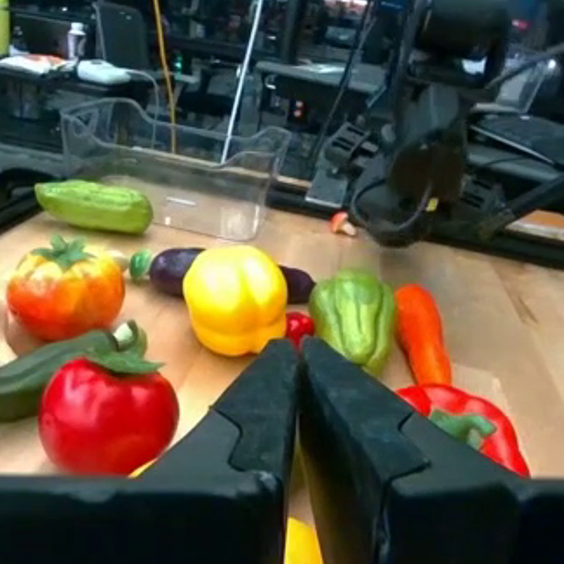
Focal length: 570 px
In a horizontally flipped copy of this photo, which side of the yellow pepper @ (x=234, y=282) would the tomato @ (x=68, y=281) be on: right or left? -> right
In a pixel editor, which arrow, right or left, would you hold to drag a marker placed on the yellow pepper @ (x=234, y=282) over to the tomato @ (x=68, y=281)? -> left
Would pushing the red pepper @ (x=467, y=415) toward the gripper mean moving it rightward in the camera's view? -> no
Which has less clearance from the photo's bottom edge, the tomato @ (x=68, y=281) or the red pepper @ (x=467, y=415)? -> the red pepper
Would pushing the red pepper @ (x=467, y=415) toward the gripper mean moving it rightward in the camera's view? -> no
